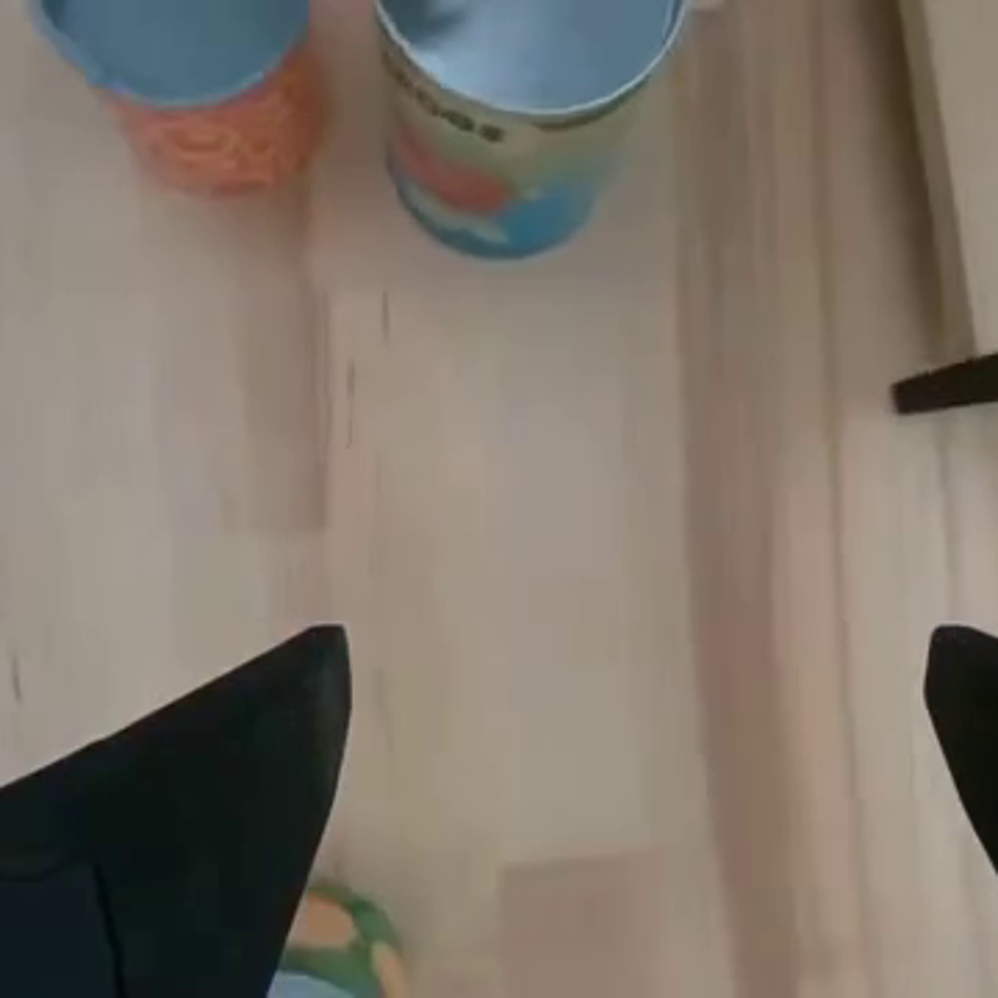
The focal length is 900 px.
Prompt: Self-check: in my camera frame, up or down to aim at the can seen at (522, 73)?
[A] down
[B] up
Response: B

Prompt: How far must the arm move sideways so the gripper is aligned with the can seen at (522, 73)?
[A] 2.0 centimeters to the right
[B] 2.0 centimeters to the left
Response: B

Prompt: What's the approach distance from the fingertips to the can seen at (522, 73)?
[A] 24.0 centimeters
[B] 11.0 centimeters
[C] 52.3 centimeters
Response: B

